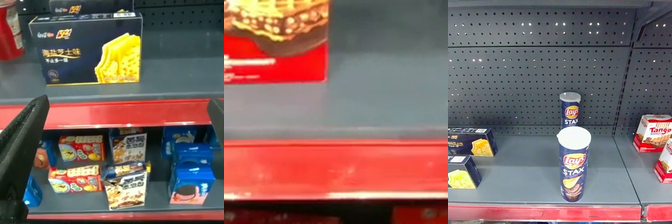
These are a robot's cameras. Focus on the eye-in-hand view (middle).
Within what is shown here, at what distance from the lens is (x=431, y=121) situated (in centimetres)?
29.5

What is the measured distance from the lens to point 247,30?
29.9 centimetres

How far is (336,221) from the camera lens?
0.555 m

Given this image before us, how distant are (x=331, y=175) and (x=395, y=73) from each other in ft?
0.330

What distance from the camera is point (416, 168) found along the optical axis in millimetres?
283

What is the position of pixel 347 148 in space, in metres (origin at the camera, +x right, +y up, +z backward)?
(0.007, -0.023, -0.277)

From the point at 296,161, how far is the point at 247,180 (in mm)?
32

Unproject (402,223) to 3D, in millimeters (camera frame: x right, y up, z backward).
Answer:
(84, -142, -576)

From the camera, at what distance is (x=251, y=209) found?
22.88 inches

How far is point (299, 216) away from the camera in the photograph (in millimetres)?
563

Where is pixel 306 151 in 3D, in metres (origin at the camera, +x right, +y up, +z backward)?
(-0.018, -0.024, -0.274)

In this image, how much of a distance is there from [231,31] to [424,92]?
5.31 inches

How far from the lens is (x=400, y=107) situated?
30.5 centimetres

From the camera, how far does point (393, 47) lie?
0.375 meters

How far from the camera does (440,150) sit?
283 millimetres
